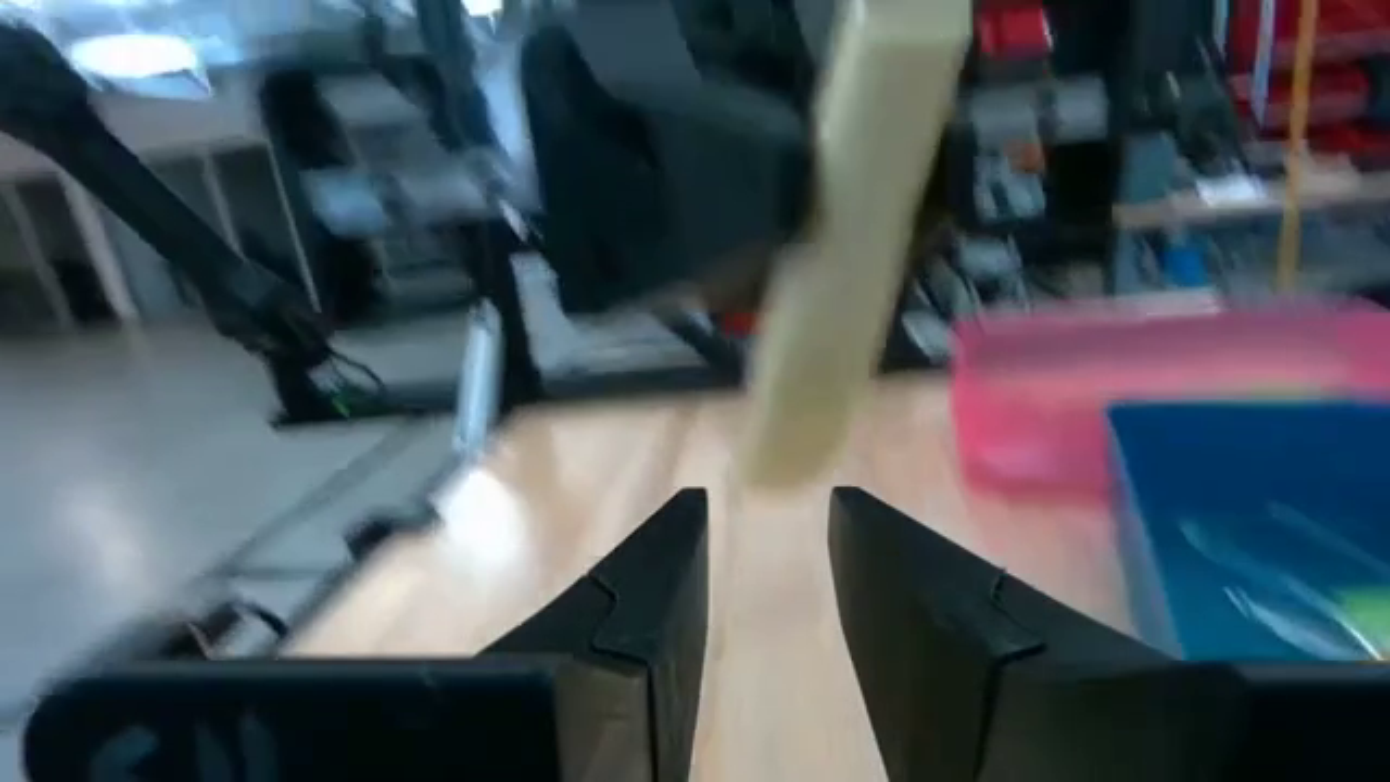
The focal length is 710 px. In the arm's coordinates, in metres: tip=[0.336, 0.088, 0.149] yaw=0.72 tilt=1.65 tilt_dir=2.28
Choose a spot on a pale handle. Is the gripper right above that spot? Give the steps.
Pale handle: at (852, 242)
Spot straight below the gripper: (766, 514)
Offset right in the picture: about 0.018 m
Offset up in the picture: about 0.000 m
Picture right, in the arm's axes = (cos(yaw), sin(yaw)) = (cos(0.72), sin(0.72)) = (0.752, 0.659)
Picture up, in the arm's axes = (-sin(yaw), cos(yaw)) = (-0.659, 0.752)
Move = offset right * picture right + offset up * picture up = 0.018 * (0.752, 0.659) + 0.000 * (-0.659, 0.752) = (0.014, 0.012) m
Goal = tip + move = (0.336, 0.088) + (0.014, 0.012) = (0.350, 0.100) m
Length of the move = sqrt(0.014^2 + 0.012^2) = 0.018 m
Lined up (within 0.02 m)? 0.018 < 0.02, so yes
